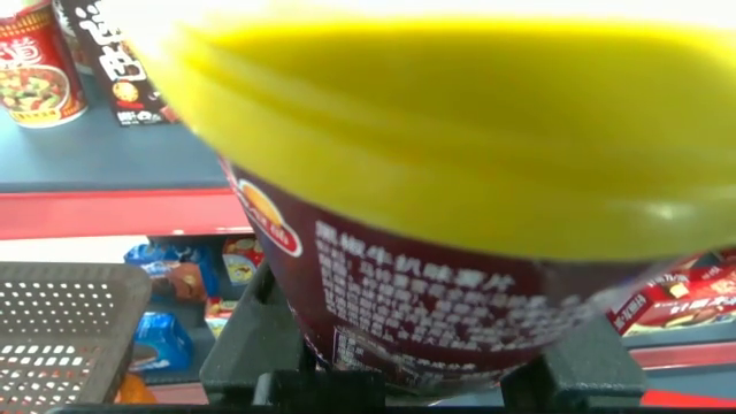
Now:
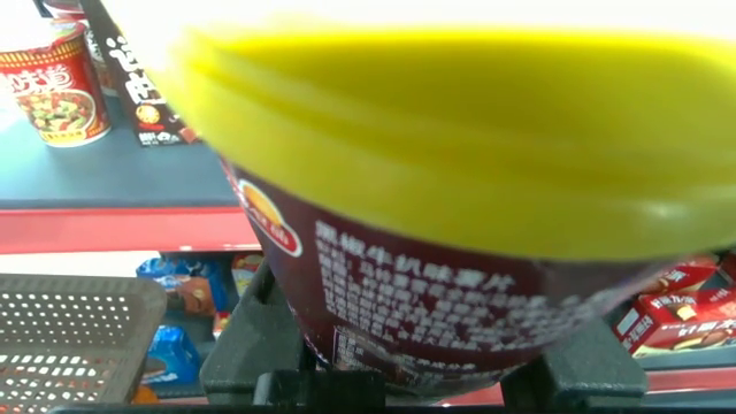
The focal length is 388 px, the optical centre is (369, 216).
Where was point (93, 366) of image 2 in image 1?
[77, 355]
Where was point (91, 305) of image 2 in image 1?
[72, 293]
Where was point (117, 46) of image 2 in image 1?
[88, 16]
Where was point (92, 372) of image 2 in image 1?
[76, 361]
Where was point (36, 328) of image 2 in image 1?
[15, 317]
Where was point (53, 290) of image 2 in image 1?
[31, 278]
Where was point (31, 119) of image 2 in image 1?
[1, 97]
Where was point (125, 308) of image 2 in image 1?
[109, 296]
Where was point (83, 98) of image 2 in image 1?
[55, 74]
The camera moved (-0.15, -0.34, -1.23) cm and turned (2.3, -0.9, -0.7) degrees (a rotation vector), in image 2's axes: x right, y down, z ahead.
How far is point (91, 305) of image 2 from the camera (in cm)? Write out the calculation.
Match in image 1: (72, 293)
Lens distortion: small
Corrected for the turn = (72, 293) rotated by (-2.3, 0.9, 0.7) degrees = (78, 305)
Parallax in x = 78 − 91 = -13 px
Pixels from centre = 78 − 369 = -291 px
Depth = (focal length × move right − pixels from centre × move ahead) ÷ parallax = (388 × (-0.15) − (-291) × (-1.23)) ÷ (-13) = (-58.2 − 357.93) ÷ (-13) = -416.13 ÷ (-13) = 32.0 cm
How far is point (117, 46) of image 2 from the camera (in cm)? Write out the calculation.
Match in image 1: (88, 16)
Lens distortion: small
Corrected for the turn = (88, 16) rotated by (-2.3, 0.9, 0.7) degrees = (105, 34)
Parallax in x = 105 − 117 = -12 px
Pixels from centre = 105 − 369 = -264 px
Depth = (focal length × move right − pixels from centre × move ahead) ÷ parallax = (388 × (-0.15) − (-264) × (-1.23)) ÷ (-12) = (-58.2 − 324.72) ÷ (-12) = -382.92 ÷ (-12) = 31.9 cm
